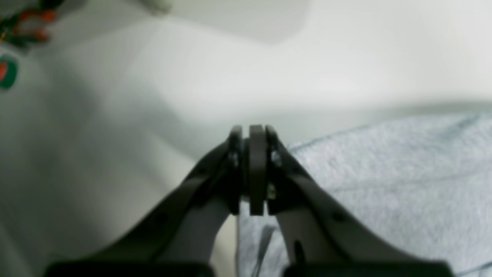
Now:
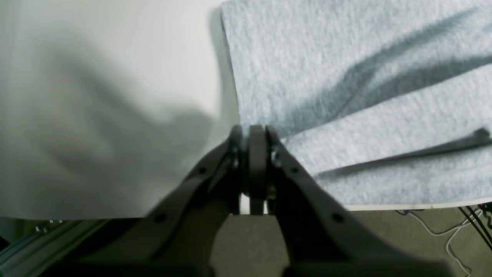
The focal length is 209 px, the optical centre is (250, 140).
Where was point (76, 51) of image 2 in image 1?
[112, 197]
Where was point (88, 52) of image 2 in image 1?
[122, 201]
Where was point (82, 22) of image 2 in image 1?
[127, 181]
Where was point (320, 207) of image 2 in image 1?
on the gripper
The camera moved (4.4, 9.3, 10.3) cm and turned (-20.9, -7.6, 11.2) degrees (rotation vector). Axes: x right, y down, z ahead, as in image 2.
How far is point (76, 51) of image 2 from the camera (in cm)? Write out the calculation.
In image 1: (112, 197)
Lens distortion: small
Without the rotation = (112, 197) rotated by (20.9, 7.6, -11.2) degrees = (159, 139)
Parallax in y = 139 − 51 = 88 px
Pixels from centre = 139 − 140 = -1 px
Depth = (focal length × move down − pixels from centre × move ahead) ÷ parallax = (209 × 9.3 − (-1) × 10.3) ÷ 88 = (1943.7 − (-10.3)) ÷ 88 = 1954 ÷ 88 = 22.2 cm
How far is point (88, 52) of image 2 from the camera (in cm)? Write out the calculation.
In image 1: (122, 201)
Lens distortion: small
Without the rotation = (122, 201) rotated by (20.9, 7.6, -11.2) degrees = (168, 140)
Parallax in y = 140 − 52 = 88 px
Pixels from centre = 140 − 140 = 0 px
Depth = (focal length × move down − pixels from centre × move ahead) ÷ parallax = (209 × 9.3 − 0 × 10.3) ÷ 88 = (1943.7 − 0) ÷ 88 = 1943.7 ÷ 88 = 22.1 cm
